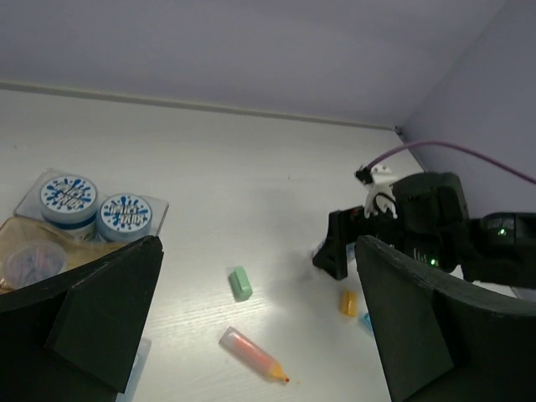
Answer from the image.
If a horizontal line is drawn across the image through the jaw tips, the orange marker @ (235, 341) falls below it.
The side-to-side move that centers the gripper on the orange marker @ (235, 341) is 39mm to the left.
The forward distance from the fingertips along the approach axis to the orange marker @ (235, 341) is 49mm.
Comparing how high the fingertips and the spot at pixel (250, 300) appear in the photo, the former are higher.
